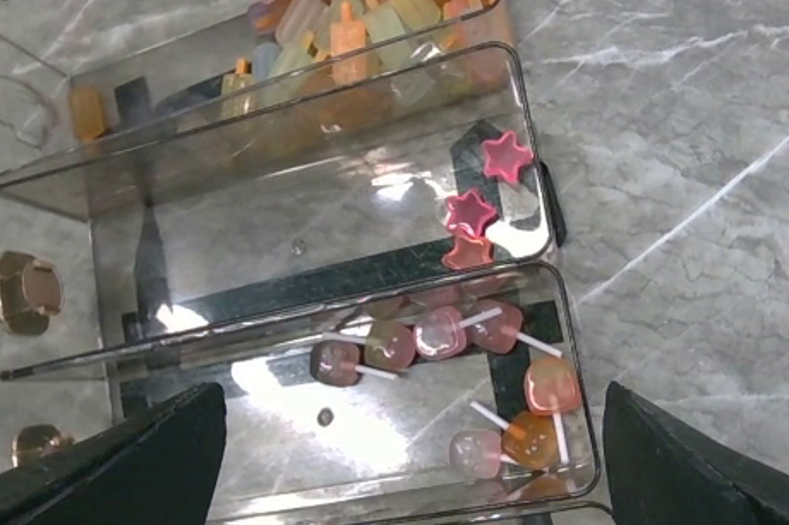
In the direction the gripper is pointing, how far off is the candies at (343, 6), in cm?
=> About 21.3 cm.
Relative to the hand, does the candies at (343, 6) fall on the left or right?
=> Left.
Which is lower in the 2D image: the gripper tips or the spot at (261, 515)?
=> The spot at (261, 515).
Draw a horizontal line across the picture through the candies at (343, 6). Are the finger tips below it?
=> Yes.
